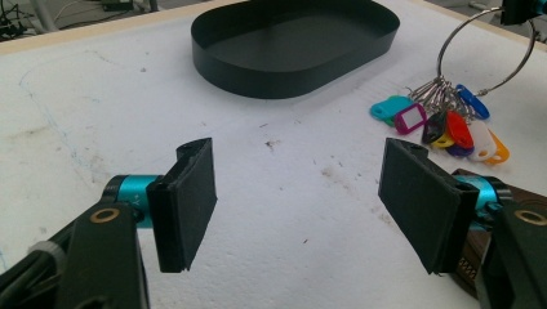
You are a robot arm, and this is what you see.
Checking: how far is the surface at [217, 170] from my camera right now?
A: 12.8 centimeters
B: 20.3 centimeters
B
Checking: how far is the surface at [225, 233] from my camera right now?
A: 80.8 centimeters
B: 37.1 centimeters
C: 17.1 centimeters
C
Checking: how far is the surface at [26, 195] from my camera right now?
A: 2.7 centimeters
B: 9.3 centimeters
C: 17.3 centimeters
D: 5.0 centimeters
C
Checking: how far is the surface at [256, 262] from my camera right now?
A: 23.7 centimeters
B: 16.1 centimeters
B
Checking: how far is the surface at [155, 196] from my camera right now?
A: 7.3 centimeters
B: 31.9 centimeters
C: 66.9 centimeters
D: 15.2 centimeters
A
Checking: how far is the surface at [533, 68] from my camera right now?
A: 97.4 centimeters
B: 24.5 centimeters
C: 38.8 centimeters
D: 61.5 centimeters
C
